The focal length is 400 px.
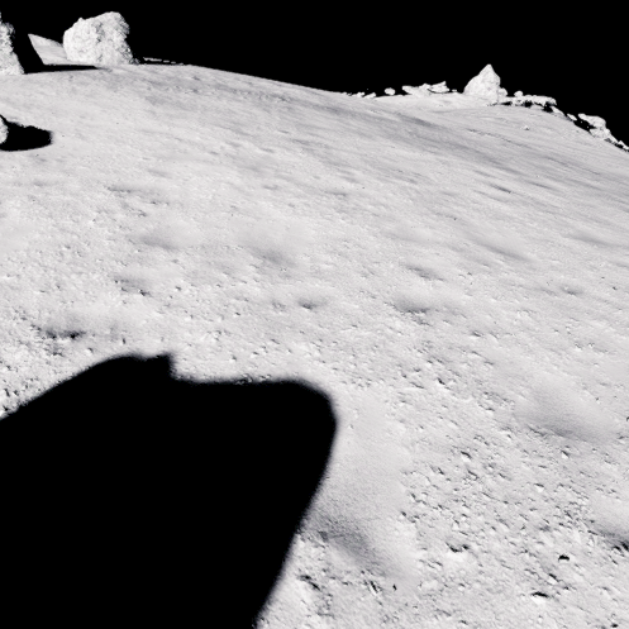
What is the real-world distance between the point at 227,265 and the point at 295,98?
1533 centimetres

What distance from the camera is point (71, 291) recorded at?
5.01 m

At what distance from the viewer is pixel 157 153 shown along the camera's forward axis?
9.61 meters

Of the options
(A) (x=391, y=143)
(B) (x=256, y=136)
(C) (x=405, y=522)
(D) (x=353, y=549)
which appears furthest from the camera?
(A) (x=391, y=143)

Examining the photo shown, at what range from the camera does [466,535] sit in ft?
9.73

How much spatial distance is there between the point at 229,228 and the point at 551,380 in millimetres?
5163

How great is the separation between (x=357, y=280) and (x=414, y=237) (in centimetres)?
205

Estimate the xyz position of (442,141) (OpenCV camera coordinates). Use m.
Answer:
(4.66, -6.26, 15.10)

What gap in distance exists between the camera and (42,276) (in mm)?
5220

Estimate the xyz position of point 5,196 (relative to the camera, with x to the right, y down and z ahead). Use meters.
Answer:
(-5.21, -1.97, 7.00)

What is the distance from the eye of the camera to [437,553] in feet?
9.35

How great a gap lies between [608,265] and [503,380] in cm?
459

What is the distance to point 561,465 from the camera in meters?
3.57

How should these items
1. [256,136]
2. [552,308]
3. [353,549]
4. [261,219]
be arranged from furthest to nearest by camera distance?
[256,136]
[261,219]
[552,308]
[353,549]

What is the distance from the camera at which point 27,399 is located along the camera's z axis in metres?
3.68

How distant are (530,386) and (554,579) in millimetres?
2058

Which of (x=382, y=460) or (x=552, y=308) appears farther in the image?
(x=552, y=308)

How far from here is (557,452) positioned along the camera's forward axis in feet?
12.1

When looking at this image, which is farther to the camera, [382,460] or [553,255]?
[553,255]

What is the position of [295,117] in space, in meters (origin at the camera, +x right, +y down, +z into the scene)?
(-0.66, -6.95, 14.79)

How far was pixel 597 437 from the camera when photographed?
388 cm

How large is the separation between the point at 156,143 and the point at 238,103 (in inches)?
260

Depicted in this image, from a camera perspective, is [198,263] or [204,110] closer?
[198,263]
